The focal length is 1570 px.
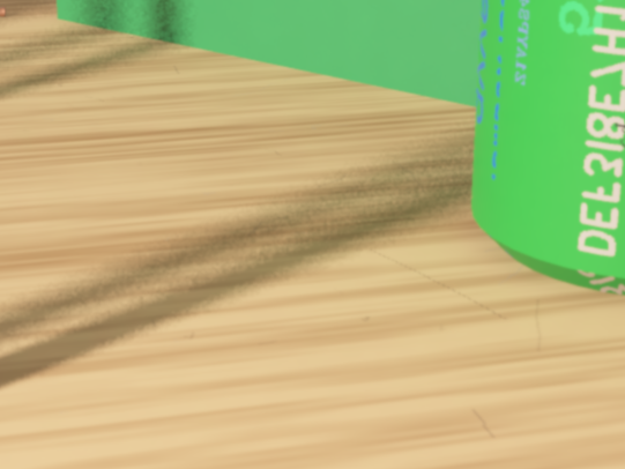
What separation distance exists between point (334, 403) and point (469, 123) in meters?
0.181

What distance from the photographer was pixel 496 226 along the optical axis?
331mm

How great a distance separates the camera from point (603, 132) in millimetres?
304

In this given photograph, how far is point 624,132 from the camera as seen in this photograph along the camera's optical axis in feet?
0.992

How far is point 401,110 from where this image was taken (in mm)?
449

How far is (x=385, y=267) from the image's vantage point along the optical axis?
33.3 cm

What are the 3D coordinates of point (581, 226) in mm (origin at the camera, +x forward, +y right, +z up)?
(313, 53, 1)

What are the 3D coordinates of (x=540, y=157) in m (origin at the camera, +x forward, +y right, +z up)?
(0.315, 0.045, 0.015)

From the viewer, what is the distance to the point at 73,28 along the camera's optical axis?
1.786 feet

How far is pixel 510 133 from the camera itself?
1.053ft

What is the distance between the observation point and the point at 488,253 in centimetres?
34.1

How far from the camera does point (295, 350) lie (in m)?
0.292

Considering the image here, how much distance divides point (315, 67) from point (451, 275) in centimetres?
17.2

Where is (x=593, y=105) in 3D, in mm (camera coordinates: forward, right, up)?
(304, 54, 25)
